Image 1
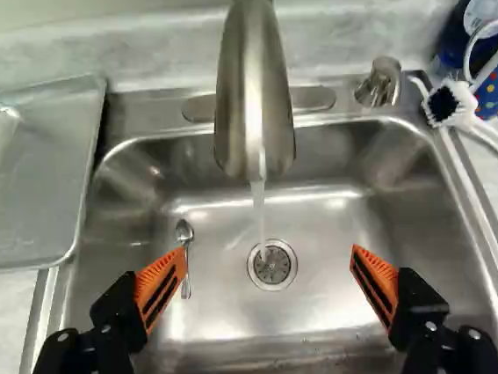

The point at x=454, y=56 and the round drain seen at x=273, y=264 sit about 49.5 cm from each other.
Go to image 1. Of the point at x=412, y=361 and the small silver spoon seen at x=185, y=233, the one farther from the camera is the small silver spoon seen at x=185, y=233.
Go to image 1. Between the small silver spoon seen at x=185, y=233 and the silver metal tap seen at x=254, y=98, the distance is 43.9 cm.
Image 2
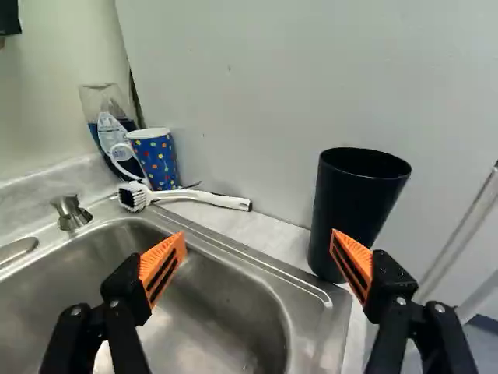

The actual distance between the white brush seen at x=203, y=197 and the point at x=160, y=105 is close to 22.8 cm.
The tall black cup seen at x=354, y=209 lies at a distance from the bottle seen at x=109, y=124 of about 49.4 cm.
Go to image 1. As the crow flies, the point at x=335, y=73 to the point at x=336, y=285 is 42.4 cm.
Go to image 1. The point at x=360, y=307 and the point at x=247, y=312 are 23.6 cm apart.
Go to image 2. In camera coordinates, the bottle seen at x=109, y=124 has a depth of 39.7 cm.
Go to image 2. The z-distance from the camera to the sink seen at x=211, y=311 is 35.4 cm.
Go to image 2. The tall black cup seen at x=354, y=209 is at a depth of 18.6 cm.
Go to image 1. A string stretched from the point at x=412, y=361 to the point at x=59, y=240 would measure 38.6 cm.
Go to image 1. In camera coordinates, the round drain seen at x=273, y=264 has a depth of 46.6 cm.
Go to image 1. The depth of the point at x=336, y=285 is 42.8 cm.
